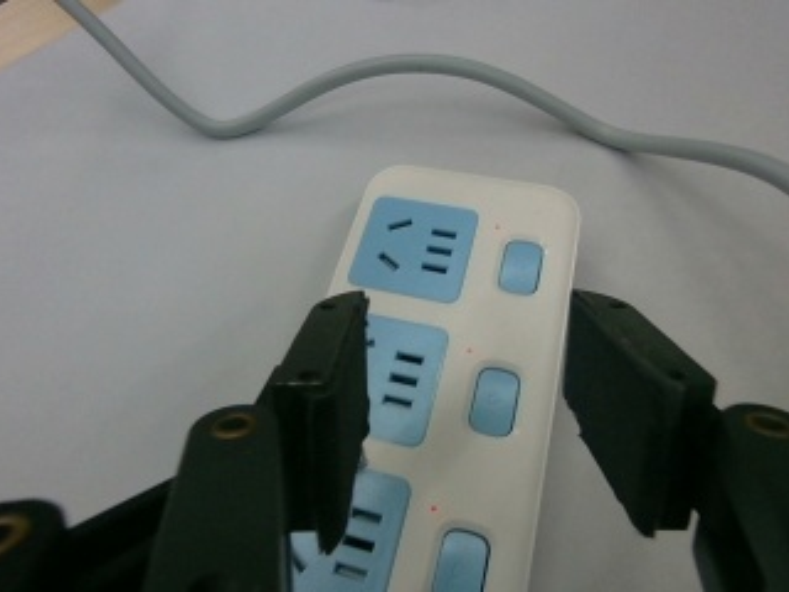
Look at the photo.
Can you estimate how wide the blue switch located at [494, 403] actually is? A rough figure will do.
About 11 mm across.
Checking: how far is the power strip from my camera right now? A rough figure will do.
It's roughly 165 mm from the lens.
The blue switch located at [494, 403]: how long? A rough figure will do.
I'd put the blue switch located at [494, 403] at 17 mm.
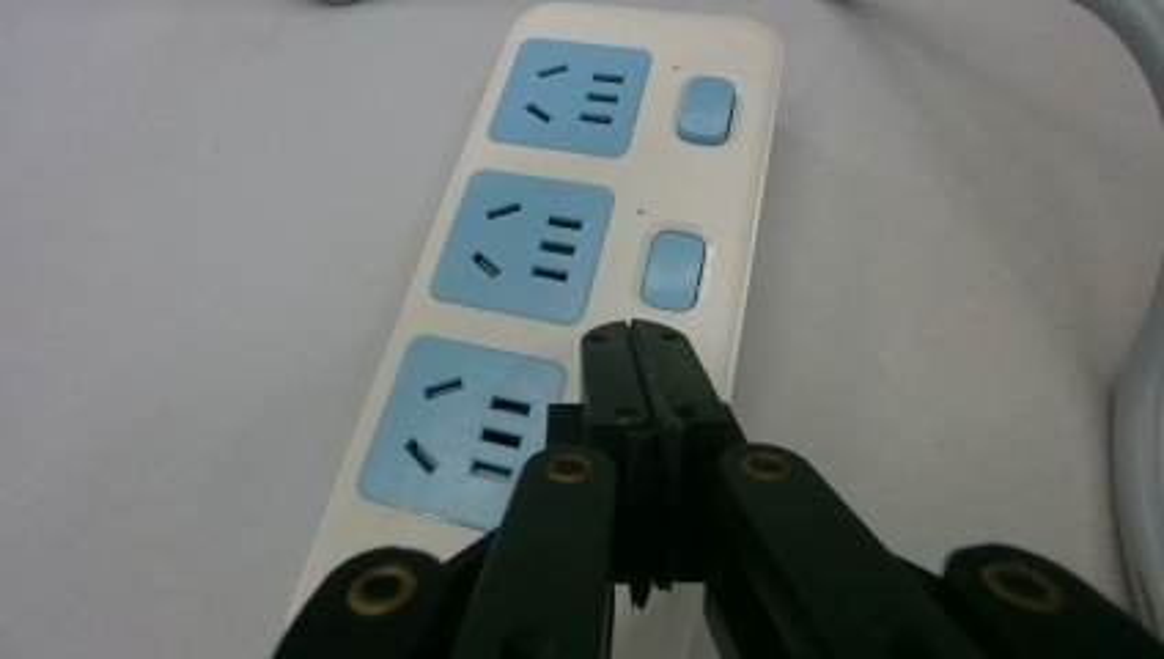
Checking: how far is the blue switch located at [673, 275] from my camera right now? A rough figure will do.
It's roughly 126 mm from the lens.
